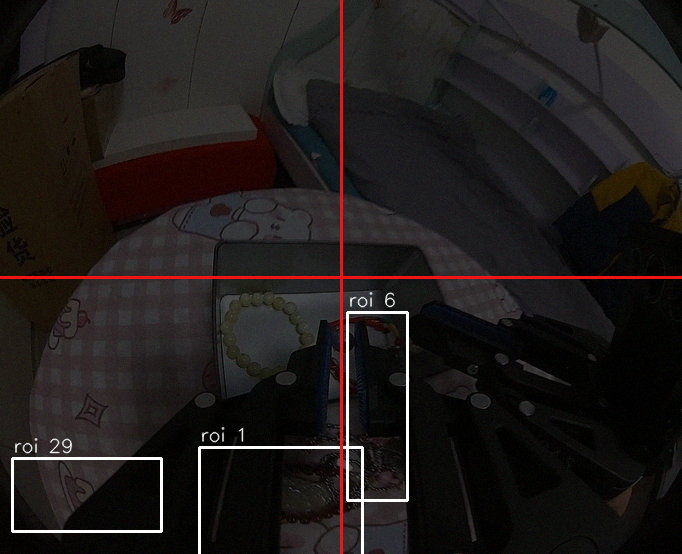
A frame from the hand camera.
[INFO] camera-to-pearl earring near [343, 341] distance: 4.7 in
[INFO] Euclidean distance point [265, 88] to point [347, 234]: 46.5 in
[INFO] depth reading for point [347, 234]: 10.5 in
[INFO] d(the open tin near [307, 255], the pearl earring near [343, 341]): 2.6 in
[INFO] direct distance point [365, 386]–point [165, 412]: 5.5 in
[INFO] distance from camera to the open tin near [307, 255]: 6.6 in
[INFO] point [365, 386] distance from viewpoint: 3.1 in
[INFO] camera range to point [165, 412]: 4.7 in
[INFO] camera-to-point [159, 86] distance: 28.5 in
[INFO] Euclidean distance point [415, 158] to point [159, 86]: 44.6 in
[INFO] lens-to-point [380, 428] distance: 2.6 in
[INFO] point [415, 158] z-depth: 36.2 in
